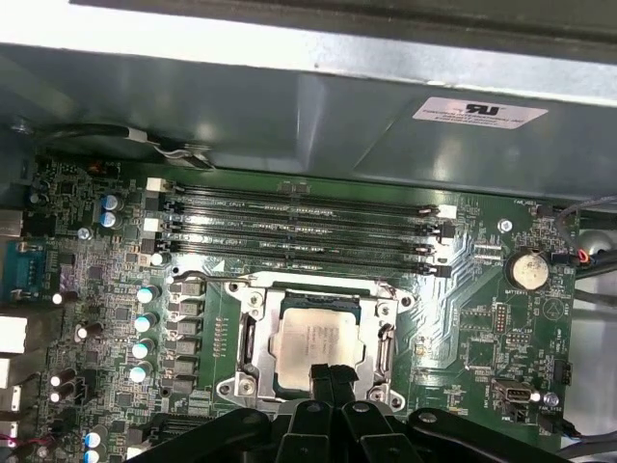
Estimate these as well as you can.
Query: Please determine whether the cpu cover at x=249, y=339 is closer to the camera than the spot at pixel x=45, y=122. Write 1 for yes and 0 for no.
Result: 0
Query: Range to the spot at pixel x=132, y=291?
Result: 20.5 cm
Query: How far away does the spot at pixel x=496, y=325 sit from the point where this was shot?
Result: 21.2 cm
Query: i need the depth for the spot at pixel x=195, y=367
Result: 20.3 cm
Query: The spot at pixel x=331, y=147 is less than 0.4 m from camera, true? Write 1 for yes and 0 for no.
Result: 1
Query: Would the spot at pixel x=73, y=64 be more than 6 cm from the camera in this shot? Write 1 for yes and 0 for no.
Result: 1
